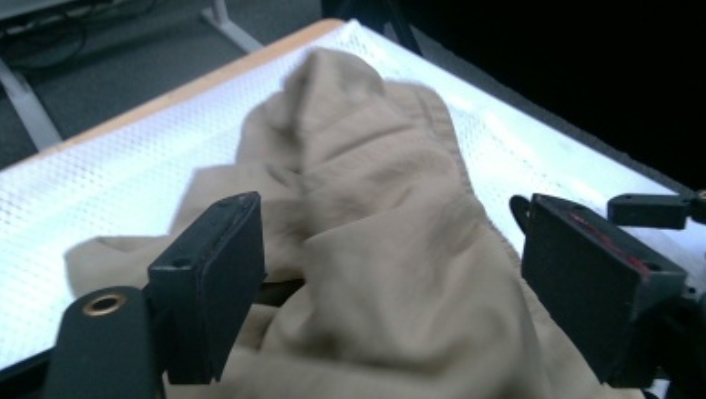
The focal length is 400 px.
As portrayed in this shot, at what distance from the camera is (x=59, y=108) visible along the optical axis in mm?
1259

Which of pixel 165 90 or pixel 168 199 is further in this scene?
pixel 165 90

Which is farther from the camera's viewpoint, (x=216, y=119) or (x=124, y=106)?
(x=124, y=106)

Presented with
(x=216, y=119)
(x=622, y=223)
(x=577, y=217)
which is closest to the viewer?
(x=577, y=217)

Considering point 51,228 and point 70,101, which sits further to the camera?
point 70,101

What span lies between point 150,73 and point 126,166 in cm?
125.8

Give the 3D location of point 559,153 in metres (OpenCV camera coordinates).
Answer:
(0.174, -0.038, 0.330)

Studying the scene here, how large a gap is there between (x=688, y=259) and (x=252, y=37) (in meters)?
1.559

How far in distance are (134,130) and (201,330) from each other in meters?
0.314

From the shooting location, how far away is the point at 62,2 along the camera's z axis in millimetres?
1227

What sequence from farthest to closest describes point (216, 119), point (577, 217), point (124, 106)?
point (124, 106) > point (216, 119) > point (577, 217)

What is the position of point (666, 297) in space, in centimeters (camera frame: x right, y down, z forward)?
(5.3, 1.7, 6.5)

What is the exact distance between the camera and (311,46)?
40.0 cm

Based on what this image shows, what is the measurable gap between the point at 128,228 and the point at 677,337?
0.977 feet

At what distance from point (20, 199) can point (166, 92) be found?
1.164m

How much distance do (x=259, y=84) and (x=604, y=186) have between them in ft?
1.012

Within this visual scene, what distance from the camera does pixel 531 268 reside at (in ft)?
0.332

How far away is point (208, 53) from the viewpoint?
1450 mm

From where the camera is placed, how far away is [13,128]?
1.212 m

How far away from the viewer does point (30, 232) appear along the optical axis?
0.270 meters

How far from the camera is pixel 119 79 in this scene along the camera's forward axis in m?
1.351

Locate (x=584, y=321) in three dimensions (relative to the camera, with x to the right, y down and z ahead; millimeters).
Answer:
(47, 25, 80)

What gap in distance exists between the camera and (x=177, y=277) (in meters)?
0.066
